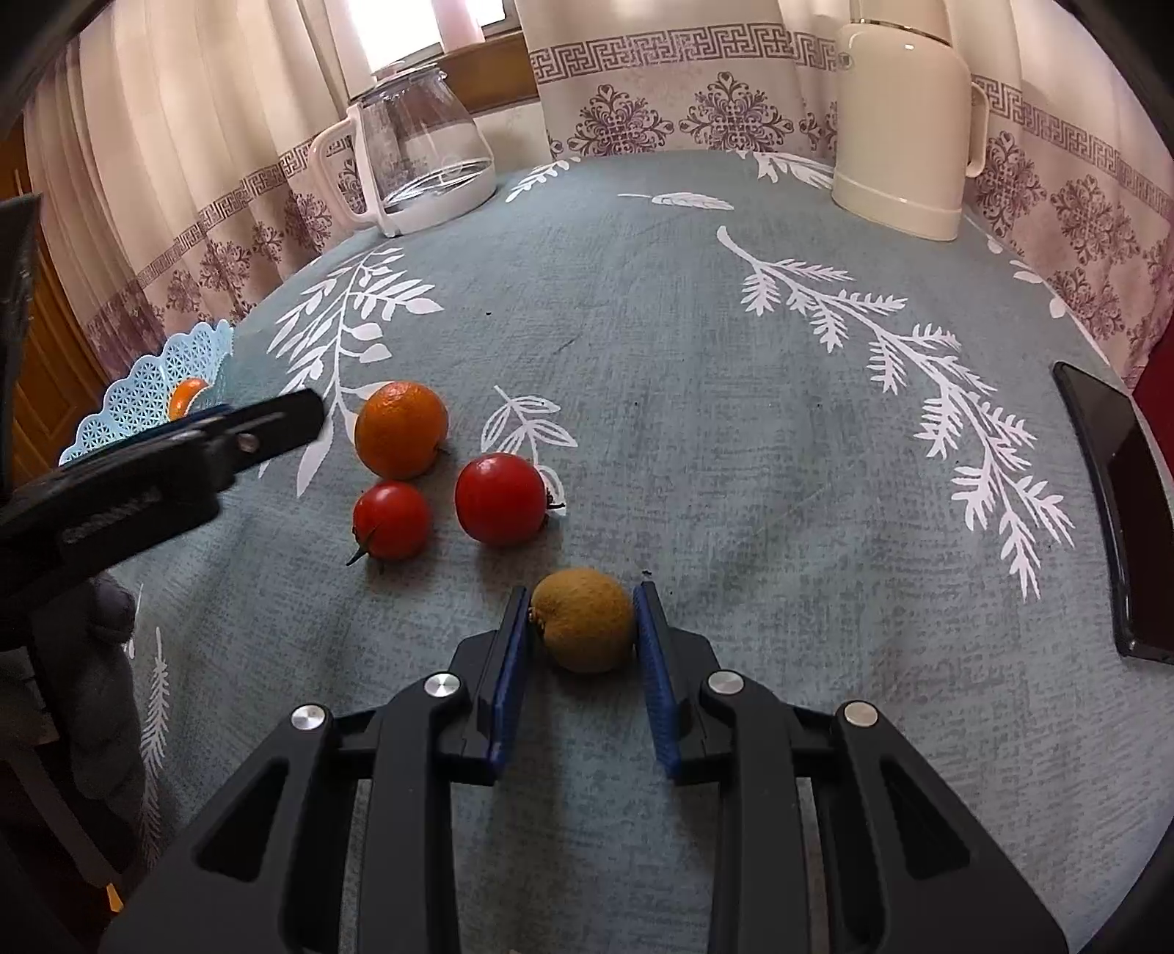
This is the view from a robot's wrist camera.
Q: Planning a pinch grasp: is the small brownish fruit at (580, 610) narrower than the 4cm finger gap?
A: Yes
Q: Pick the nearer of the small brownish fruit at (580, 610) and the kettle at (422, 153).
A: The small brownish fruit
